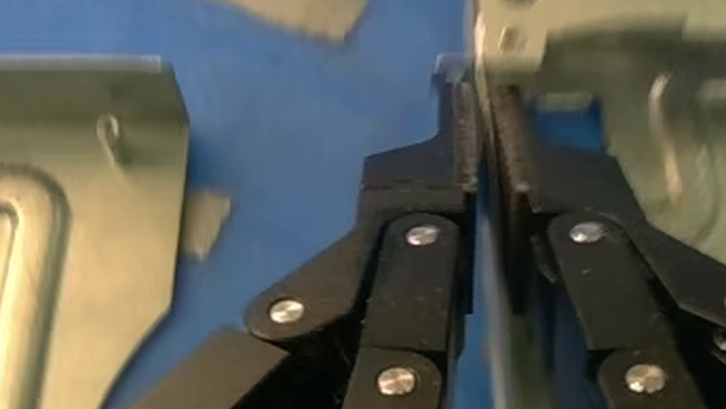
Please report the distance between the lens and pixel (421, 203). Roughly is fine.
That's 13 cm.
How far away from the viewer does pixel (228, 369) sit? Roughly is fine.
The depth is 9 cm.
which one closer to camera, pixel (127, 154) or pixel (338, 317)?
Pixel (338, 317) is closest.
how far away is pixel (387, 317) from pixel (551, 211)
Roughly is fine.
3 cm
How far is pixel (165, 323) from me, looking through this camera? Roughly is fine.
18 cm.
Depth estimate for pixel (551, 211), please. Roughly is fine.
It's 12 cm away.
From the camera, how far is pixel (387, 317)? Roughly is fine.
The camera is 10 cm from pixel (387, 317).
Judging from the image, how far is pixel (127, 154) from pixel (338, 317)? Roughly is fine.
Straight line: 11 cm.
